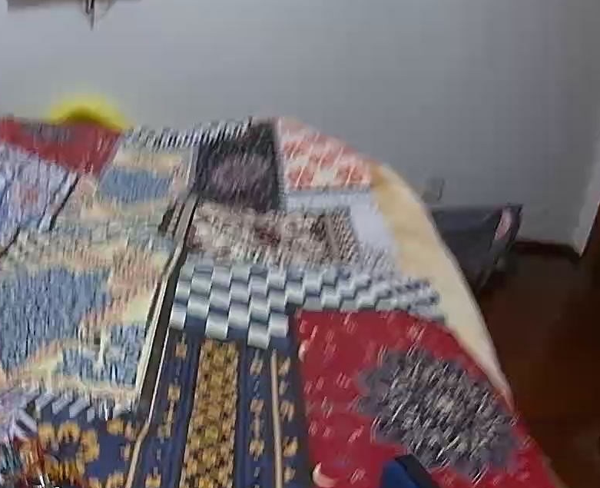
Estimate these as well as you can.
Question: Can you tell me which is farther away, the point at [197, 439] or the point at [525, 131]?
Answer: point at [525, 131]

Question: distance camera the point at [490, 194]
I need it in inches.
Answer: 70.8

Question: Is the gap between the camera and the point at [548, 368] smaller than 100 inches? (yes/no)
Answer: yes

